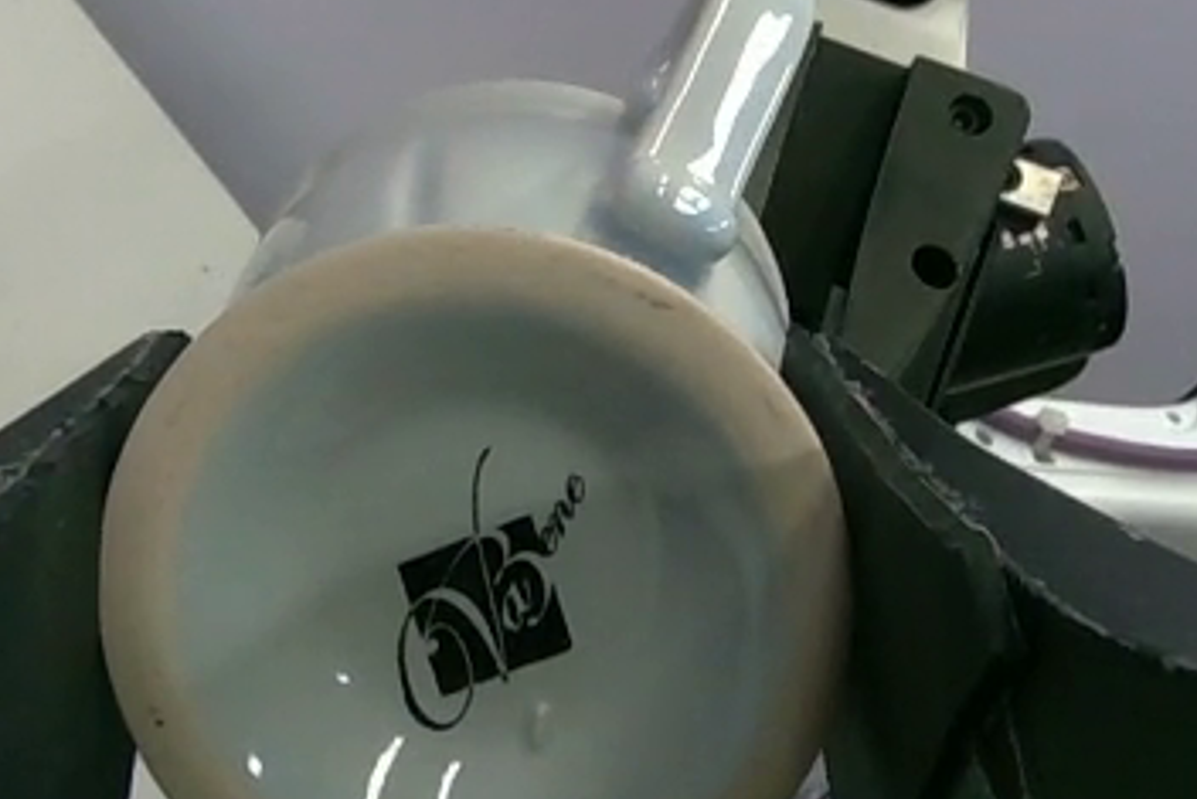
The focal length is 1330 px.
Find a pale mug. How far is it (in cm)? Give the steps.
Location: (474, 545)
Edge pixels: (114, 483), (813, 440)
Apparent size = sqrt((813 - 114)^2 + (483 - 440)^2) = 700 px
Physical size: about 6.2 cm
Distance = focal length * physical size / apparent size = 1330 * 6.2 / 700 = 11.8 cm
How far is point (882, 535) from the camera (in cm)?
10.4
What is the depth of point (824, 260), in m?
0.222
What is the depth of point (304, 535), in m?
0.123
